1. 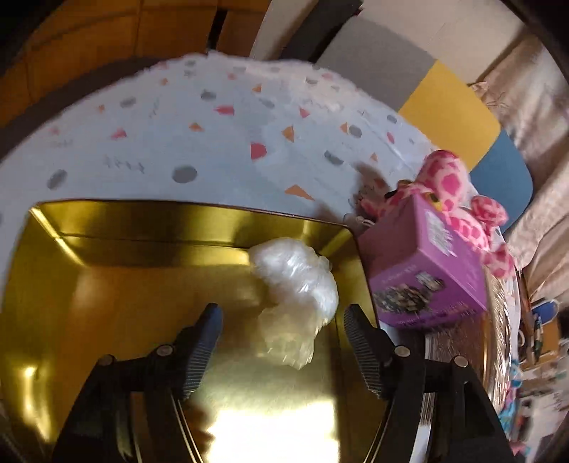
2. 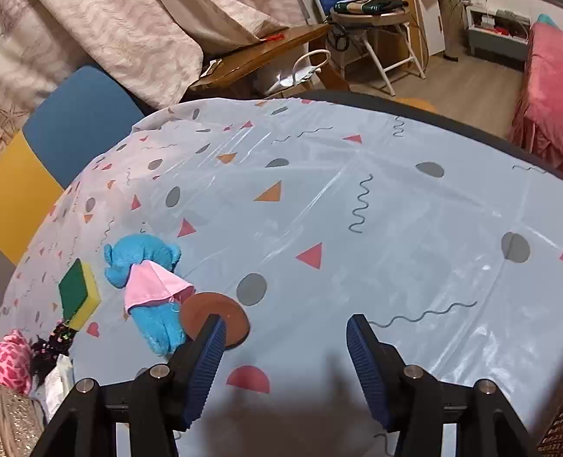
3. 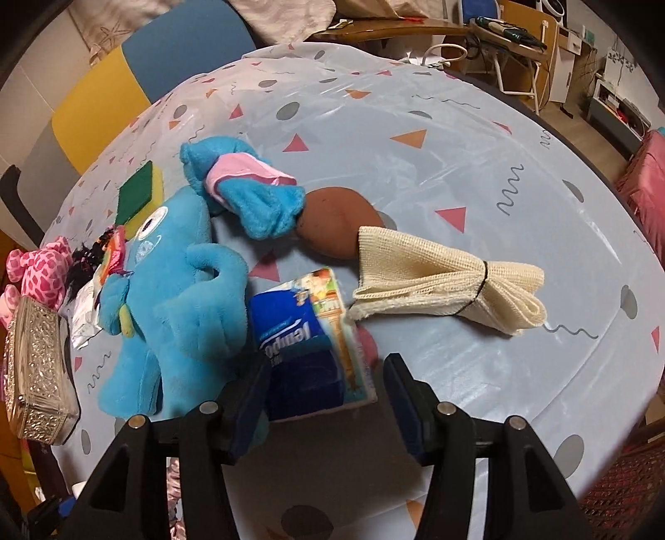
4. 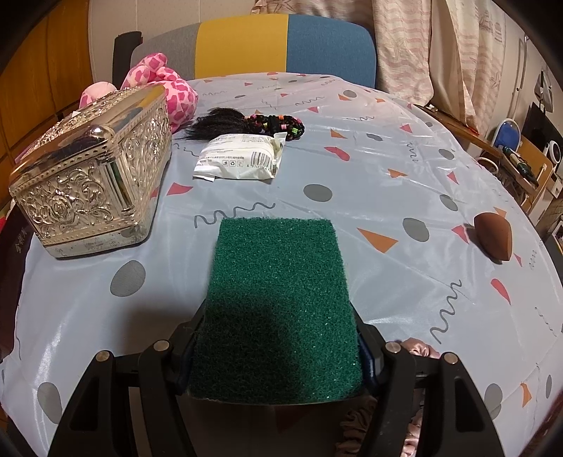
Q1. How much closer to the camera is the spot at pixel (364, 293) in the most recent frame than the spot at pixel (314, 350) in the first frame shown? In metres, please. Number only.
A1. 0.039

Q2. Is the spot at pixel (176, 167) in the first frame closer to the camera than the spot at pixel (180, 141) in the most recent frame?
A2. Yes.

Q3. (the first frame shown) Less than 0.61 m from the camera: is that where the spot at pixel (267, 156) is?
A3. Yes.

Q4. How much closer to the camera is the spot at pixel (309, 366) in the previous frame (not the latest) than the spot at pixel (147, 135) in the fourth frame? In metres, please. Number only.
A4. 0.021

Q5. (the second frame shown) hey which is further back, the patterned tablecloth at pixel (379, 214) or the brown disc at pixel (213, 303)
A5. patterned tablecloth

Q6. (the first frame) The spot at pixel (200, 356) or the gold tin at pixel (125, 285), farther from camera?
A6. gold tin at pixel (125, 285)

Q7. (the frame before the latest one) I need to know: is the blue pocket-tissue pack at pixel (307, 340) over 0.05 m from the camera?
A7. Yes.

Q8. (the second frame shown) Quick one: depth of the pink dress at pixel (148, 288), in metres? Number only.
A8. 0.221

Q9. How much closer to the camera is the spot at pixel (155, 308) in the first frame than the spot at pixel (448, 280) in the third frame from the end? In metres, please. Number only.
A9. 0.029

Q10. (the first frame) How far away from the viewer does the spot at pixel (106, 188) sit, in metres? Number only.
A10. 0.169

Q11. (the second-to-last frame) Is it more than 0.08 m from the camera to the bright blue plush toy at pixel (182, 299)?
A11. Yes.

